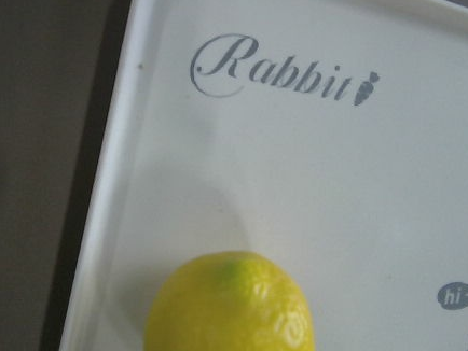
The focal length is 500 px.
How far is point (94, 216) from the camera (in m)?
0.199
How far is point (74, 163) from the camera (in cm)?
19.8
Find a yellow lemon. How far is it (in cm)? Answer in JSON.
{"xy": [228, 311], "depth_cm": 16.9}
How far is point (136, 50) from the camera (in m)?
0.195
